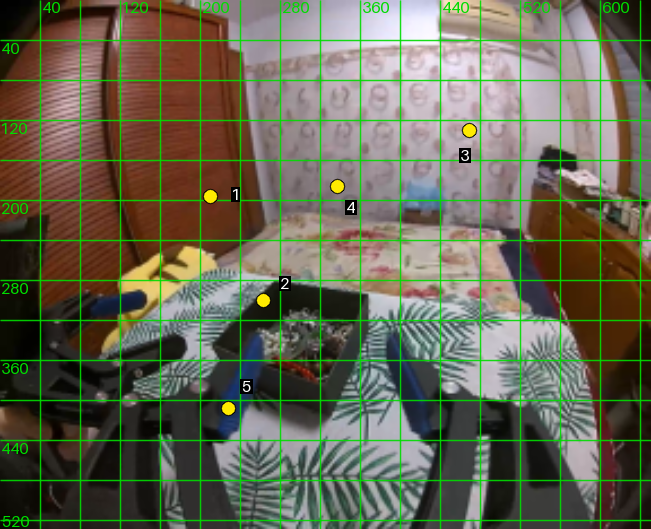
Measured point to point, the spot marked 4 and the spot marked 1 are 4.2ft apart.
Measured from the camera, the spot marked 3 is 4.8ft away.
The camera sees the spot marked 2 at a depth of 1.0ft.
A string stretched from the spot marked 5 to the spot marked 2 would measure 0.8ft.
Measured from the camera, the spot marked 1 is 3.7ft away.
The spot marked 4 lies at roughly 6.9ft from the camera.
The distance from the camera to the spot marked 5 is 0.2ft.
